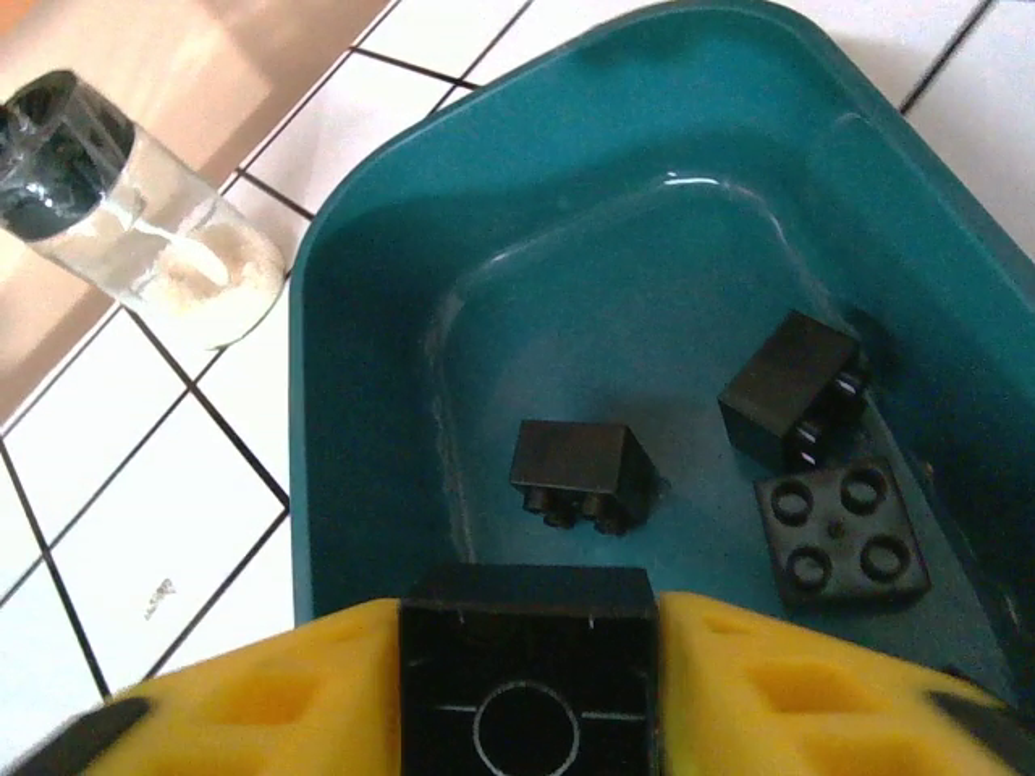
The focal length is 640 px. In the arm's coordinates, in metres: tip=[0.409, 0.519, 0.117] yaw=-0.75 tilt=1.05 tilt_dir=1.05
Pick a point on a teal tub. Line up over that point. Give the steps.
Teal tub: pixel (576, 246)
Spot straight below the gripper: (531, 630)
Gap right in the image ~ -0.011 m (as if seen from straight overhead; perspective puts the point's pixel right of the landing spot)
Gap up in the image ~ 0.153 m
Image right, in the arm's axes = (cos(yaw), sin(yaw)) = (cos(-0.75), sin(-0.75)) = (0.732, -0.682)
Image up, in the arm's axes = (-sin(yaw), cos(yaw)) = (0.682, 0.732)
Move = gap right * image right + gap up * image up = -0.011 * (0.732, -0.682) + 0.153 * (0.682, 0.732) = (0.096, 0.119) m
Target = tip + move = (0.409, 0.519) + (0.096, 0.119) = (0.505, 0.638) m
Length of the move = sqrt(0.096**2 + 0.119**2) = 0.153 m
Already lined up (within 0.02 m)? 0.153 >= 0.02, so no
